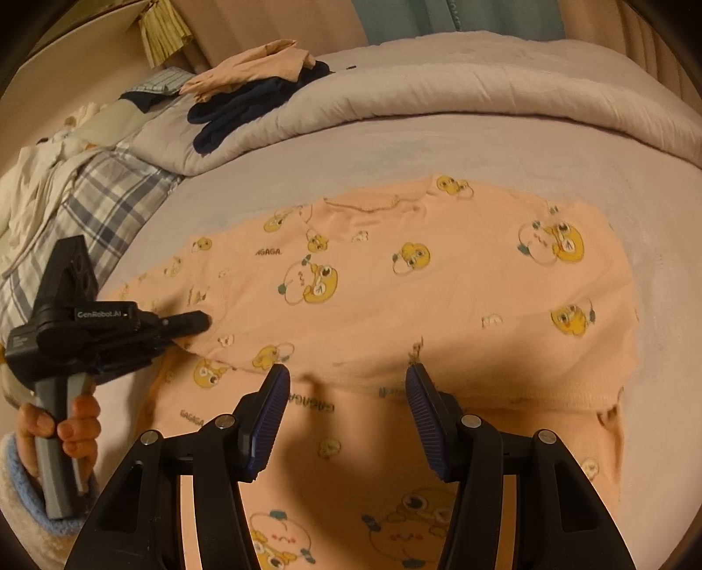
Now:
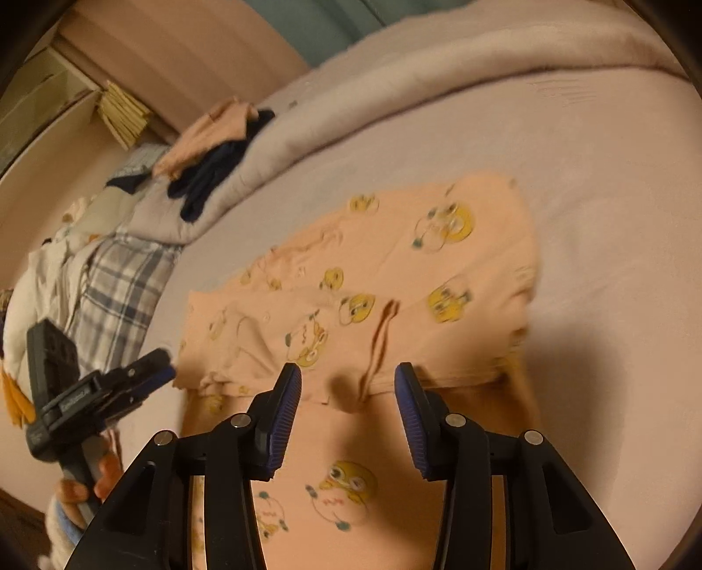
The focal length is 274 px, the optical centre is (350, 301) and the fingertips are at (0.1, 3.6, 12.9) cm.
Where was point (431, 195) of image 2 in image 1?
[533, 206]
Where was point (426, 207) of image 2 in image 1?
[530, 216]
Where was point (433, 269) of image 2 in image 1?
[545, 281]
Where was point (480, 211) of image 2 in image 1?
[588, 241]
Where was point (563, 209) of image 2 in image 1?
[641, 267]
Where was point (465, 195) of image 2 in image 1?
[574, 220]
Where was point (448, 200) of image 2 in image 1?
[557, 218]
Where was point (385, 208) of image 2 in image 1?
[480, 200]
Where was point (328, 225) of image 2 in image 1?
[407, 194]
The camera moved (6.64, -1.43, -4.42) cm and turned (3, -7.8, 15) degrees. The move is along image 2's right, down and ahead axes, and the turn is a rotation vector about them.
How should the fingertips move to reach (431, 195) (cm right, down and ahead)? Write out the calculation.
Same point in image 1: (533, 206)
Lens distortion: too large to triangulate
Depth ≈ 18.1 cm
Right of the camera ≈ 5.9 cm
Down from the camera ≈ -7.7 cm
Offset = (right, down, depth) - fingertips = (5.9, -7.7, 18.1) - (0.1, 3.6, 12.9) = (5.8, -11.3, 5.2) cm
Between the fingers? no
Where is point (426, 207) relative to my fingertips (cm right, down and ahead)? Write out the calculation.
Same point in image 1: (530, 216)
Lens distortion: too large to triangulate
Depth ≈ 18.0 cm
Right of the camera ≈ 5.4 cm
Down from the camera ≈ -6.7 cm
Offset = (right, down, depth) - fingertips = (5.4, -6.7, 18.0) - (0.1, 3.6, 12.9) = (5.3, -10.3, 5.1) cm
Between the fingers? no
